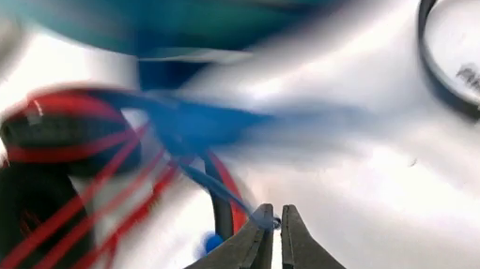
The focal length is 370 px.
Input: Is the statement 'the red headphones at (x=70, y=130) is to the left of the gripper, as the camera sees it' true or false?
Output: true
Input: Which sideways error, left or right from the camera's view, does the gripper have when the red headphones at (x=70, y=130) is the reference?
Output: right
